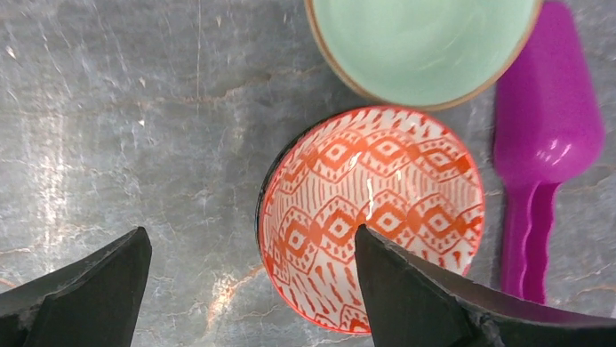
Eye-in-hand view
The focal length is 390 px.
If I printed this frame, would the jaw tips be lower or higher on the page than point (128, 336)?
higher

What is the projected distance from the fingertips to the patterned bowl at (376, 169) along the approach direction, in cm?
5.7

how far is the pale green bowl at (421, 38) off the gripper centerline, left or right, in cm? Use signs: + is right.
+9.3

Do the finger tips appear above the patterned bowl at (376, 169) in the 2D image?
no

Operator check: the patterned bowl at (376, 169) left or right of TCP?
right

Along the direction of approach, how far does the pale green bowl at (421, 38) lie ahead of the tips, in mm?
118

